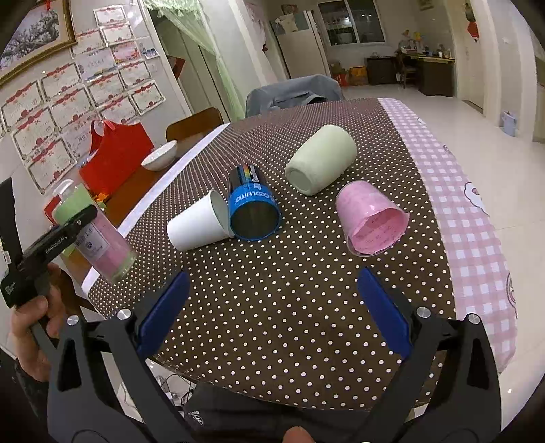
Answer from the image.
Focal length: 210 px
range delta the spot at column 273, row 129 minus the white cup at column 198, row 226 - 33.4 cm.
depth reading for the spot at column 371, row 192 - 20.6 cm.
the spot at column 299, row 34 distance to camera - 262.9 cm.
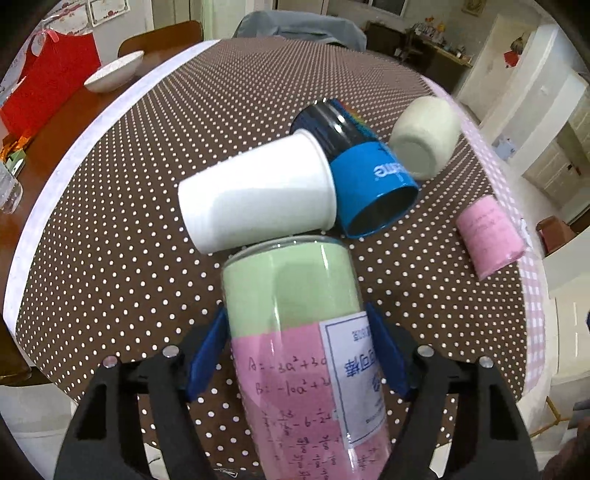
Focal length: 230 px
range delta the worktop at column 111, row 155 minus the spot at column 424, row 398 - 14.5 cm.
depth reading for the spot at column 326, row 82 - 30.7 cm.
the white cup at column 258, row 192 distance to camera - 11.7 cm.
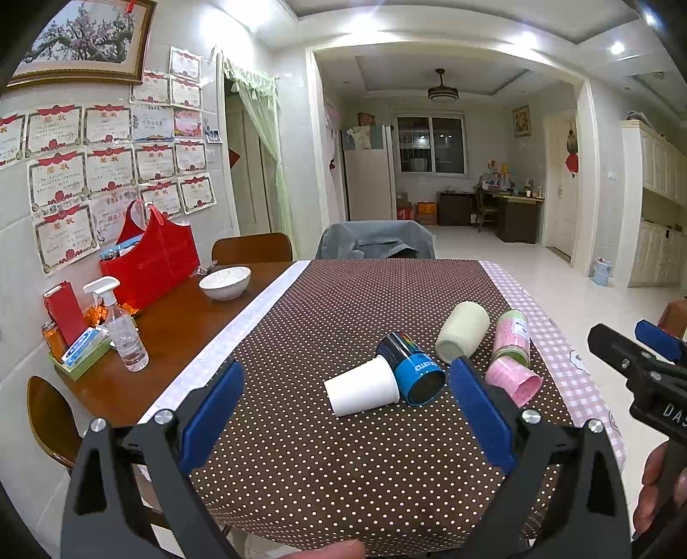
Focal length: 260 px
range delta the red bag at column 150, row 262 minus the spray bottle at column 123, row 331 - 34.3 cm.
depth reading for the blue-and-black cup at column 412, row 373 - 33.0 cm.
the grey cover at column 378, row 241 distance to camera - 114.9 cm.
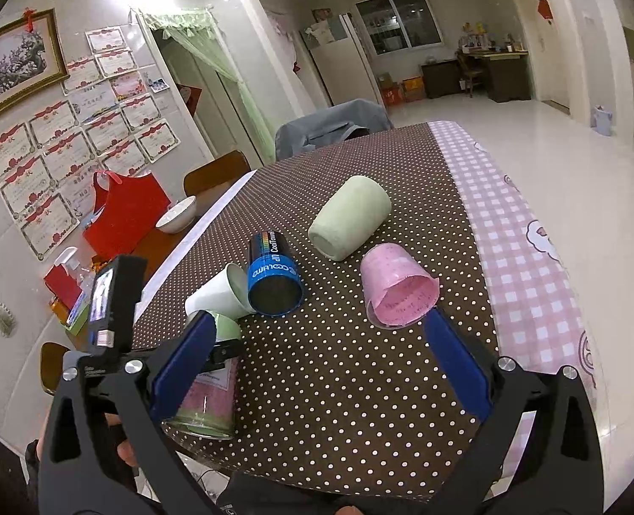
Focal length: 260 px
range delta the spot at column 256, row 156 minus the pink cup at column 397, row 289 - 223.2 cm.
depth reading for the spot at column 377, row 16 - 305.9 cm.
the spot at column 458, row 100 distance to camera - 305.3 cm.
